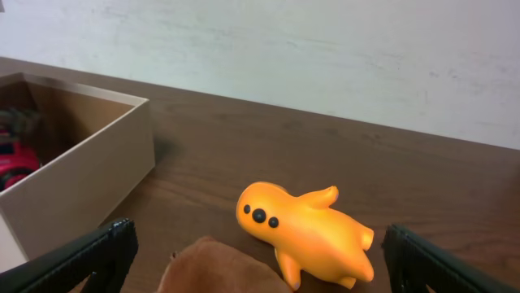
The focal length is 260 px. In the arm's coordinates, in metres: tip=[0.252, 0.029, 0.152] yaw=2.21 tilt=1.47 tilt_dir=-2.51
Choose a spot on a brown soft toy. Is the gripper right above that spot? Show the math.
Brown soft toy: pixel (210, 268)
Going straight down, the gripper lands: below the image
Gap right in the image ≈ -0.028 m
Gap up in the image ≈ 0.057 m
Image right, in the arm's axes = (cos(yaw), sin(yaw)) = (cos(2.21), sin(2.21)) = (-0.597, 0.803)
Image up, in the arm's axes = (-sin(yaw), cos(yaw)) = (-0.803, -0.597)
Move = gap right × image right + gap up × image up = -0.028 × (-0.597, 0.803) + 0.057 × (-0.803, -0.597) = (-0.029, -0.057) m
New position = tip + move = (0.252, 0.029) + (-0.029, -0.057) = (0.223, -0.028) m
Distance to move = √((-0.029)² + (-0.057)²) = 0.064 m
Lined up (within 0.02 m)? 0.064 ≥ 0.02, so no
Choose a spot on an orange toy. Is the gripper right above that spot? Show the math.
Orange toy: pixel (318, 238)
Going straight down, the gripper lands: below the image
Gap right in the image ≈ 0.063 m
Gap up in the image ≈ 0.098 m
Image right, in the arm's axes = (cos(yaw), sin(yaw)) = (cos(2.21), sin(2.21)) = (-0.597, 0.803)
Image up, in the arm's axes = (-sin(yaw), cos(yaw)) = (-0.803, -0.597)
Move = gap right × image right + gap up × image up = 0.063 × (-0.597, 0.803) + 0.098 × (-0.803, -0.597) = (-0.116, -0.008) m
New position = tip + move = (0.252, 0.029) + (-0.116, -0.008) = (0.136, 0.021) m
Distance to move = √((-0.116)² + (-0.008)²) = 0.116 m
Lined up (within 0.02 m)? 0.116 ≥ 0.02, so no
